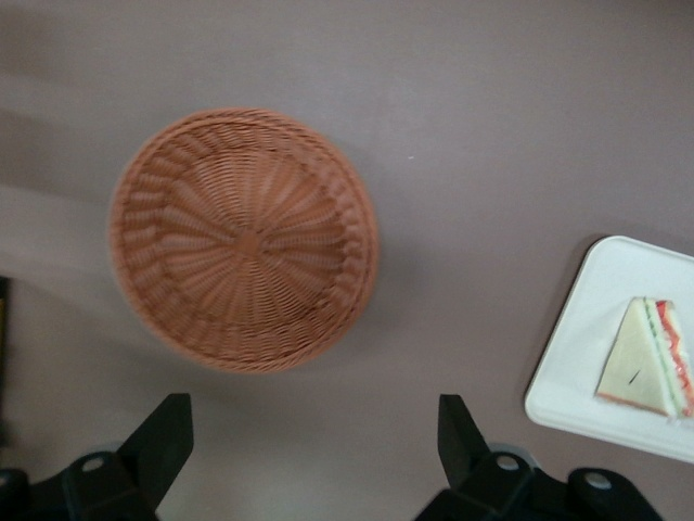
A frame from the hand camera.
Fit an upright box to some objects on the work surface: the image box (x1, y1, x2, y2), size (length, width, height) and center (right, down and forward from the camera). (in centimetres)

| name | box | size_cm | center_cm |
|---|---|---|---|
| brown wicker basket | [110, 109, 378, 372] | [28.2, 28.0, 5.6] | [-11.1, -1.8, 48.3] |

